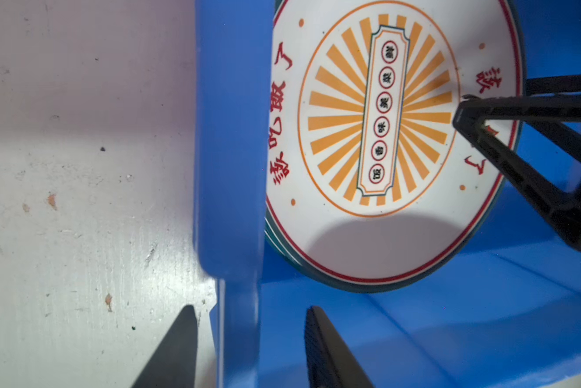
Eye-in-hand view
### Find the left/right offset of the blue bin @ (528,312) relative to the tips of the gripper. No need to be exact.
To be in line with the blue bin, the fingertips should slide 17 cm to the right.

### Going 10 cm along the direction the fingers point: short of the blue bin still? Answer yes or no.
no

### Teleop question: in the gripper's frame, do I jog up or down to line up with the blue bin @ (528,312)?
In the gripper's frame, pointing straight at the blue bin @ (528,312) requires the gripper to move down.

